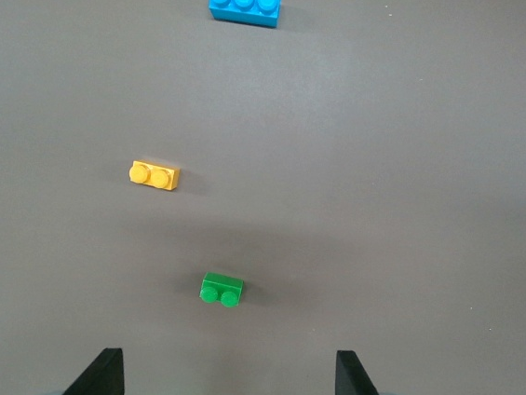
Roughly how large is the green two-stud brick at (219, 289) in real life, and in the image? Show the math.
Physical span ≈ 6.1 cm
Edge pixels: (202, 285), (240, 294)
Apparent span = √((240 − 202)² + (294 − 285)²) = 39 px
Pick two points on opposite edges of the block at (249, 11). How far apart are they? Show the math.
Physical span ≈ 9.2 cm
Edge pixels: (211, 11), (278, 11)
Apparent span = 278 − 211 = 67 px
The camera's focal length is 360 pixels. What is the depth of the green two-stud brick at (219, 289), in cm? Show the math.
Depth = focal length × physical span ÷ apparent span = 360 × 6.1 ÷ 39 = 56.3 cm
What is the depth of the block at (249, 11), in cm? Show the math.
Depth = focal length × physical span ÷ apparent span = 360 × 9.2 ÷ 67 = 49.4 cm
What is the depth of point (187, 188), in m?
0.574
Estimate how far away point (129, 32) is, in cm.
52.6
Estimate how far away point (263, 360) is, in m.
0.636
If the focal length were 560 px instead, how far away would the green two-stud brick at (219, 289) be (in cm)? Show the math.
Depth = focal length × physical span ÷ apparent span = 560 × 6.1 ÷ 39 = 87.6 cm
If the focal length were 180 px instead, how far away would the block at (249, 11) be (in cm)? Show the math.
Depth = focal length × physical span ÷ apparent span = 180 × 9.2 ÷ 67 = 24.7 cm
